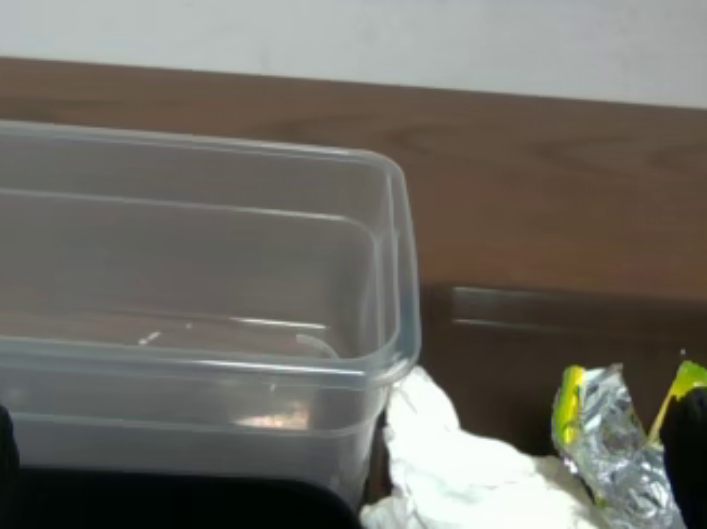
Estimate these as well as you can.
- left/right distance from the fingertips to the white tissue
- 5.6 centimetres right
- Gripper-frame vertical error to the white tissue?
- 14.4 centimetres down
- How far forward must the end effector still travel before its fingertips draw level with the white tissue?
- 11.0 centimetres
